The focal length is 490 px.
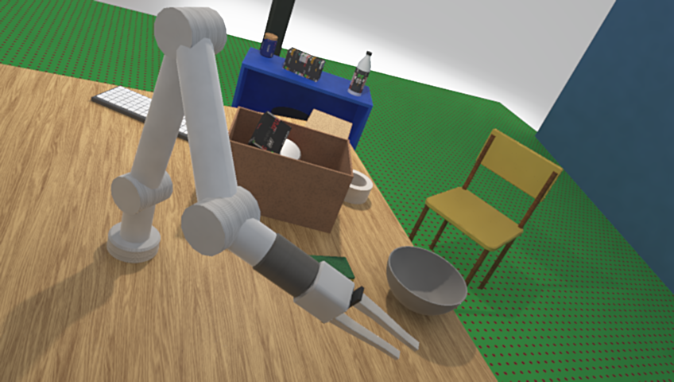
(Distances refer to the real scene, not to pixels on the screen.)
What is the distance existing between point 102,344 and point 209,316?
17.7cm

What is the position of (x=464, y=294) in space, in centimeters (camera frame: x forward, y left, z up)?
(105.5, -27.7, -22.4)

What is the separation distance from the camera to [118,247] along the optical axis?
2.899 ft

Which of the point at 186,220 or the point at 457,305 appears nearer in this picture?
the point at 186,220

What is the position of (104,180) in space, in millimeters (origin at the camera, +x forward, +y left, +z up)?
(1083, 519, 24)

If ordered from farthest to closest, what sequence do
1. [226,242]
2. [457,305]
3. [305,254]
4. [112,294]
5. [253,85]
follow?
[253,85] → [457,305] → [112,294] → [305,254] → [226,242]

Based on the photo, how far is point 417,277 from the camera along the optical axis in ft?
3.76

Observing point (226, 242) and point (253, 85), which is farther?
point (253, 85)

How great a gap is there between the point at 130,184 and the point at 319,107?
71.30 inches

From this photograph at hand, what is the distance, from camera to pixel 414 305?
39.46 inches

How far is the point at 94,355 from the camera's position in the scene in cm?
72.8

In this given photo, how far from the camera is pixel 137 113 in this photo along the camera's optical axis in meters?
1.35

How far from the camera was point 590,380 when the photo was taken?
98.15 inches

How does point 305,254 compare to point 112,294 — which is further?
point 112,294

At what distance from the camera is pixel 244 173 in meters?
1.11

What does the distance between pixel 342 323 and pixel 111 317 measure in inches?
15.18

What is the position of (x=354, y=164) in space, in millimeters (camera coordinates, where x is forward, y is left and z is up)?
(1581, -58, 87)

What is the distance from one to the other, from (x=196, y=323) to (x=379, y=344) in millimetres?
328

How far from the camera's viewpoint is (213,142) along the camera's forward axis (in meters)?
0.64

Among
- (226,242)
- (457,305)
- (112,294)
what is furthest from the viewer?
(457,305)

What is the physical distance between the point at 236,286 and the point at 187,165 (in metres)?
0.44

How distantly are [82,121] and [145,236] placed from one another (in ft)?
1.73

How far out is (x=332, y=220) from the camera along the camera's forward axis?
3.883ft
